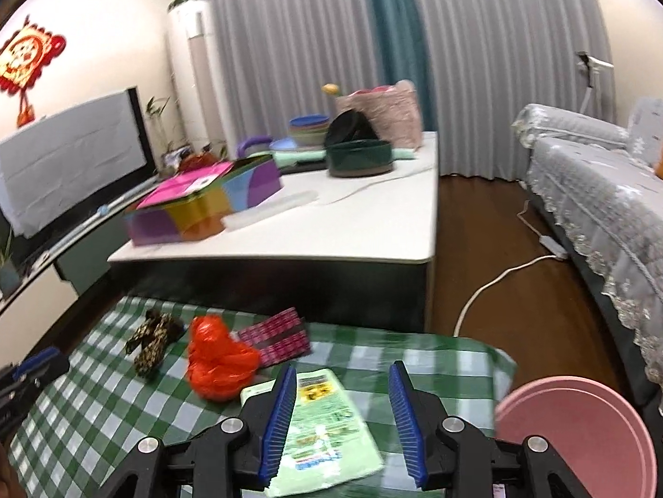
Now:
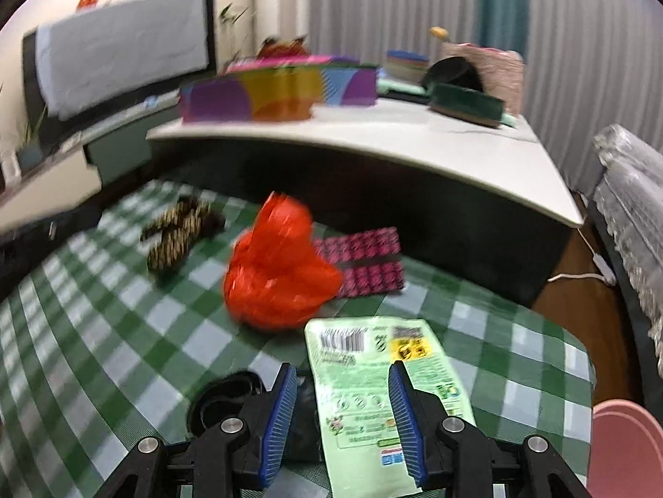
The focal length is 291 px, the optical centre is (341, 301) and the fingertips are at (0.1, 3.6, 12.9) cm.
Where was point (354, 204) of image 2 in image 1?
[275, 288]
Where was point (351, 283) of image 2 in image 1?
[274, 354]
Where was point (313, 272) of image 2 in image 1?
[236, 357]
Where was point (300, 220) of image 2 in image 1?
[216, 328]
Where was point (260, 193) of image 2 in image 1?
[206, 294]
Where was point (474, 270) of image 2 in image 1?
[371, 316]
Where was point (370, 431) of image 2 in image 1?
[287, 449]
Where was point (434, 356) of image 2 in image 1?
[334, 392]
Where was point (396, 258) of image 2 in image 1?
[298, 328]
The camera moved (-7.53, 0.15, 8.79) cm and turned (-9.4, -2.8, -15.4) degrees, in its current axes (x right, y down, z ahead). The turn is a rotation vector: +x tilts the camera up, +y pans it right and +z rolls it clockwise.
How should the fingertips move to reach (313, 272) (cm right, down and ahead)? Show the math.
Match in image 1: (236, 357)
Lens distortion: too large to triangulate
Depth ~ 18.1 cm
Right of the camera = (x - centre x) * depth / focal length = (313 - 341) * 18.1 / 291 = -1.7 cm
Down from the camera = (y - centre y) * depth / focal length = (272 - 301) * 18.1 / 291 = -1.8 cm
From the fingertips = (right, down, depth) - fingertips = (-1.7, -1.8, 18.1) - (0.1, 3.6, 12.9) = (-1.8, -5.4, 5.2) cm
Between the fingers? no
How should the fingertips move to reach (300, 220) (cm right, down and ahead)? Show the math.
Match in image 1: (216, 328)
Lens distortion: too large to triangulate
Depth ~ 16.1 cm
Right of the camera ~ -2.4 cm
Down from the camera ~ -4.6 cm
From the fingertips = (right, down, depth) - fingertips = (-2.4, -4.6, 16.1) - (0.1, 3.6, 12.9) = (-2.5, -8.2, 3.2) cm
Between the fingers? no
